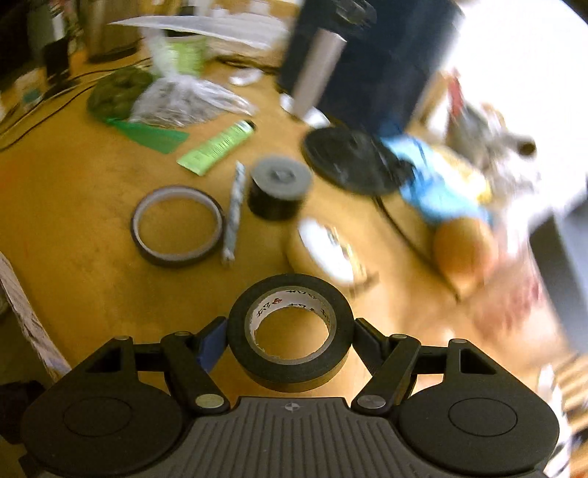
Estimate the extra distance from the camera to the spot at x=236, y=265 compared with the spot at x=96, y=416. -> It's 6.7 inches deeper.
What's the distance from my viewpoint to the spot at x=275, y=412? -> Depth: 2.3 inches.
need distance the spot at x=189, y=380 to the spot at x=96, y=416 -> Approximately 1.1 inches.
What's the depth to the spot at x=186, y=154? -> About 10.7 inches from the camera.
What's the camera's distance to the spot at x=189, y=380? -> Around 2.7 inches.
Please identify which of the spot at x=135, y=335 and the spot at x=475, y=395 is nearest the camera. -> The spot at x=475, y=395 sits closer.
